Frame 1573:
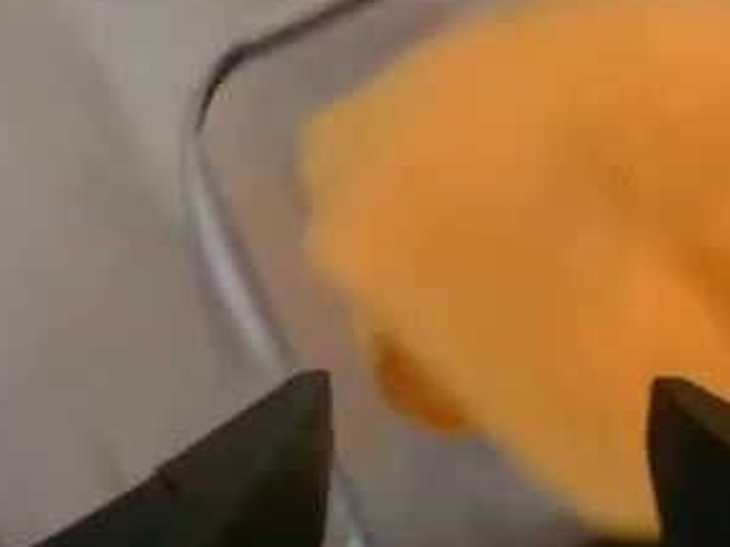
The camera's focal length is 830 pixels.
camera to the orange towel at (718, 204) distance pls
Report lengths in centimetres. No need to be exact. 14 centimeters.
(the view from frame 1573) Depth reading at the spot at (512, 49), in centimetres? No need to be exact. 15 centimeters.
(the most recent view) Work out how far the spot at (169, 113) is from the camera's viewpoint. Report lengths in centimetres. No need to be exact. 26 centimeters.
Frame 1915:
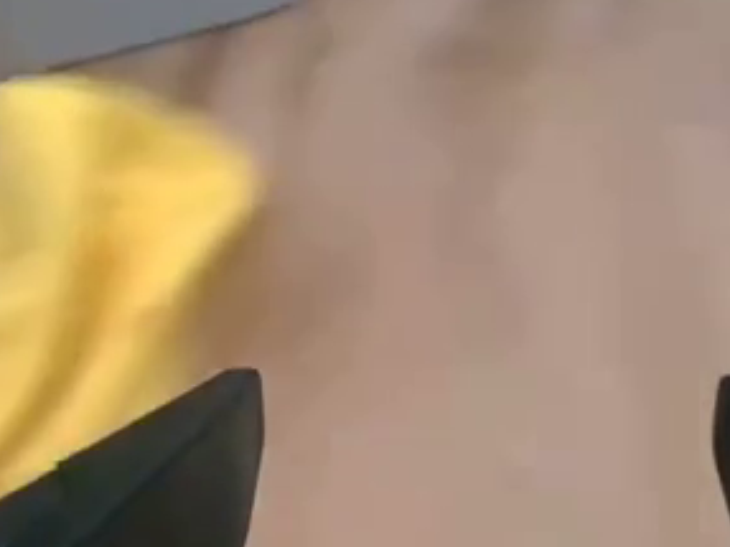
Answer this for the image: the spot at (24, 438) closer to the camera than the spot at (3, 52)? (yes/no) Yes.
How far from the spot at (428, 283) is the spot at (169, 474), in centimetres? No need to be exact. 26 centimeters.
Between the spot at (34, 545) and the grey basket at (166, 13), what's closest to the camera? The spot at (34, 545).
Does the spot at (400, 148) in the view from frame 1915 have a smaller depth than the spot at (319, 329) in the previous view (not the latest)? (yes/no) No.
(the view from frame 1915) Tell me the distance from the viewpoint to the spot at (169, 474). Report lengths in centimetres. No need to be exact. 8 centimeters.
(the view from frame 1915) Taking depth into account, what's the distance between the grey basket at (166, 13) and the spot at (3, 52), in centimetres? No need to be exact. 8 centimeters.
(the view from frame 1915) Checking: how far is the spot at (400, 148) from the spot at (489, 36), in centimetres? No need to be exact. 12 centimeters.
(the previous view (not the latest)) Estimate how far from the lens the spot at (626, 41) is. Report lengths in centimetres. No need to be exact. 14 centimeters.
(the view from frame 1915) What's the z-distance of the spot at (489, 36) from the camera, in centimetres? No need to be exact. 47 centimeters.
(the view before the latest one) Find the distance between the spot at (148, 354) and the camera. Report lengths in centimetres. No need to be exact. 27 centimeters.
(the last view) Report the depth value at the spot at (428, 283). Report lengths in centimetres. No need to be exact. 33 centimeters.
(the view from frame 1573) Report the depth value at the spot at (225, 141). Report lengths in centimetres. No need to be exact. 26 centimeters.
